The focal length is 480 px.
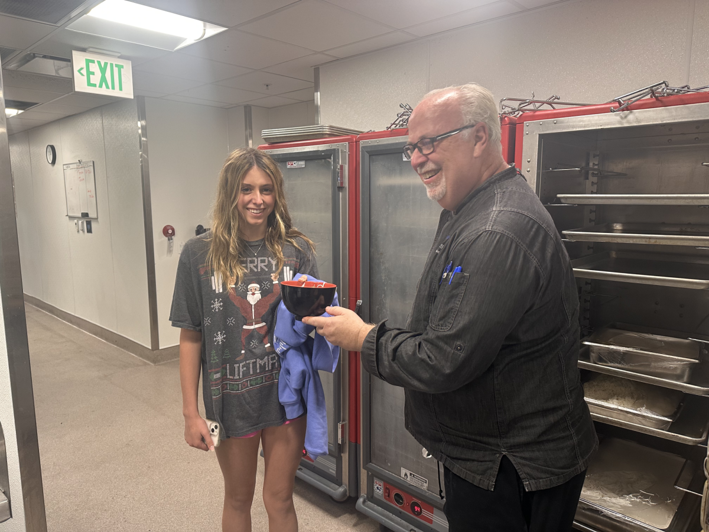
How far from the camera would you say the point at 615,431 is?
6.56ft

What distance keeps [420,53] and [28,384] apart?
242cm

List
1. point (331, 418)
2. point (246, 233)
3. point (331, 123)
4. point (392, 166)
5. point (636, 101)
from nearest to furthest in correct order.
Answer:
point (636, 101) → point (246, 233) → point (392, 166) → point (331, 418) → point (331, 123)

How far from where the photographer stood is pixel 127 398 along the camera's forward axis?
12.5 ft

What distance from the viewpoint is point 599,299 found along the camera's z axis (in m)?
1.97

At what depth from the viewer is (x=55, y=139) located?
18.7 ft

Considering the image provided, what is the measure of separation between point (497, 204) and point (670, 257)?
1.06 m

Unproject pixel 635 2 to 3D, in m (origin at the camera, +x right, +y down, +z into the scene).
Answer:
(1.13, -1.06, 1.95)

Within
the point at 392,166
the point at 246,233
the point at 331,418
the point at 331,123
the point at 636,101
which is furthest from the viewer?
the point at 331,123

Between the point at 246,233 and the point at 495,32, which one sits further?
the point at 495,32

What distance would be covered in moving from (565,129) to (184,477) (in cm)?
261

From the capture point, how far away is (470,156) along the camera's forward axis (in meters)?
1.22

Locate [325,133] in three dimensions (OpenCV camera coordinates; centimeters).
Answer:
(-13, -61, 226)

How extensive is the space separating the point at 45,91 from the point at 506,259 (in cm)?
439

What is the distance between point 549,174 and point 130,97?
2725mm

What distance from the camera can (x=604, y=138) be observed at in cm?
184

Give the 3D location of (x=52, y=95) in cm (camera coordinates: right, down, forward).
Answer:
(-261, -148, 420)

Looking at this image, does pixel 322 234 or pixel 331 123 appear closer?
pixel 322 234

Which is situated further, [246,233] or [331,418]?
[331,418]

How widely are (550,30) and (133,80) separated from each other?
9.62ft

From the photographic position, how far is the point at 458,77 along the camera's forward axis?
253 cm

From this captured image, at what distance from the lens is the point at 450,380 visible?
108 cm

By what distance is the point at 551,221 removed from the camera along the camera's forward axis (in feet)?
3.80
